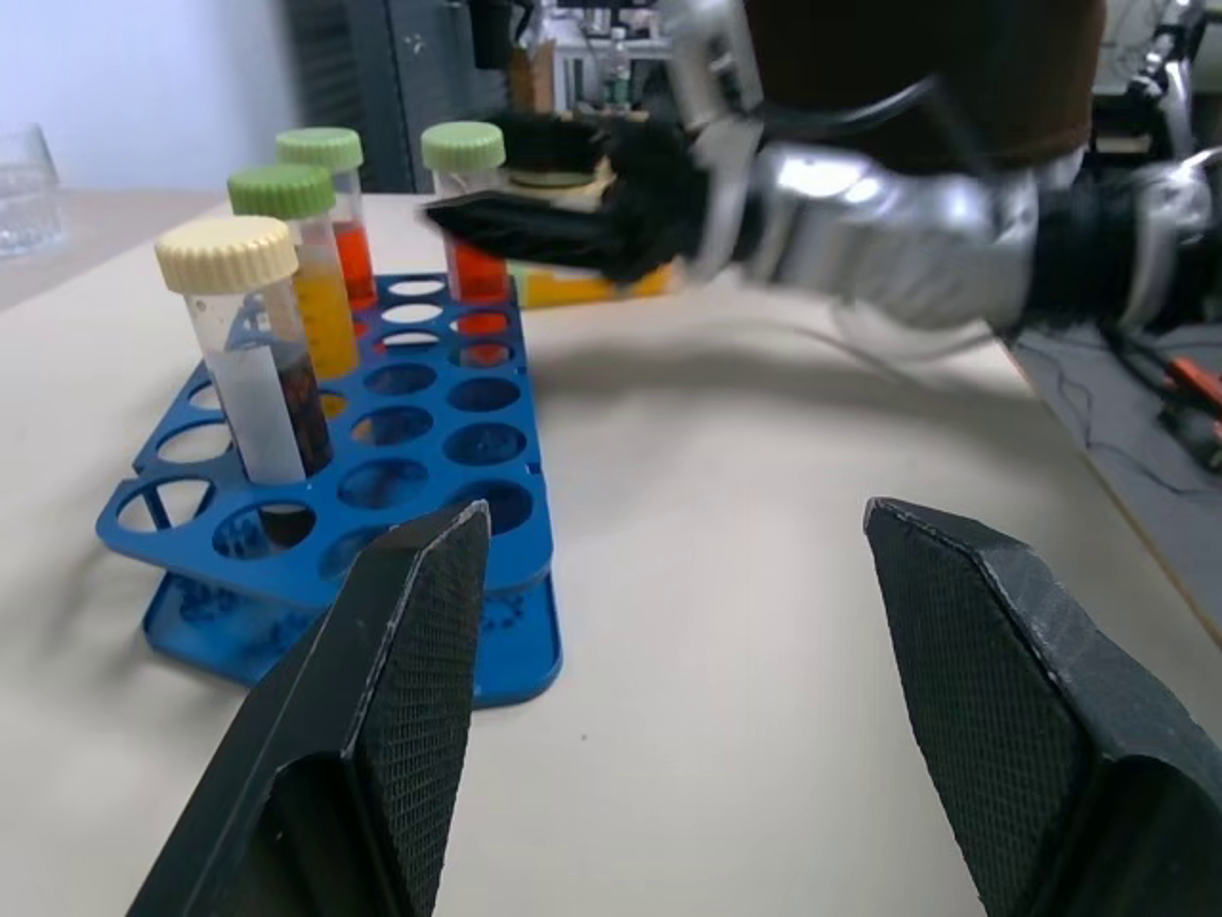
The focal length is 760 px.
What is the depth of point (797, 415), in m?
0.363
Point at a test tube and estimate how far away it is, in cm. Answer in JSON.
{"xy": [231, 266], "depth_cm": 19.6}
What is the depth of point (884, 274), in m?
0.331
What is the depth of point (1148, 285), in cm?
30.9
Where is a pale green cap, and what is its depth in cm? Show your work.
Pixel: (333, 148)
Edge pixels: (277, 150), (361, 150)
Size in the image = 361 - 277 = 84 px
Actual size ≈ 3.4 cm
Depth = focal length · actual size / size in the image = 760 · 3.4 / 84 = 30.8 cm
